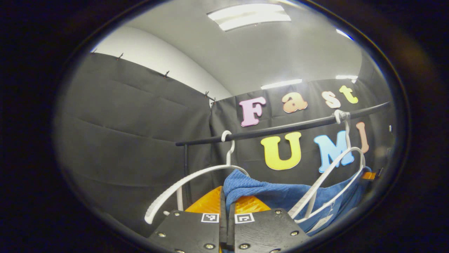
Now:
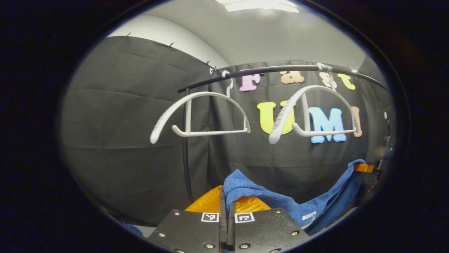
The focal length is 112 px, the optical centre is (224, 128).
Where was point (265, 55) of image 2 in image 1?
[262, 79]
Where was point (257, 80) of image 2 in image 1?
[259, 113]
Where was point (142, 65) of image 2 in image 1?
[138, 100]
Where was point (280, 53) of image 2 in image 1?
[277, 75]
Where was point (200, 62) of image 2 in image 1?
[198, 93]
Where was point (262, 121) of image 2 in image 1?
[267, 158]
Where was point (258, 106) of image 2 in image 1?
[262, 142]
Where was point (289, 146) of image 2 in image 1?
[297, 182]
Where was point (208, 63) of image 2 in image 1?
[207, 94]
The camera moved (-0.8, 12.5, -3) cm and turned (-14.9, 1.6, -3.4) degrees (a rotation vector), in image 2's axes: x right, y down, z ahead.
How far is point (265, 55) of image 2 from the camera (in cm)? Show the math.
Same point in image 1: (262, 79)
Lens distortion: too large to triangulate
Depth by eye: about 210.3 cm
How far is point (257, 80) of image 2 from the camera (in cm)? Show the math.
Same point in image 1: (259, 113)
Lens distortion: too large to triangulate
Depth by eye: about 98.0 cm
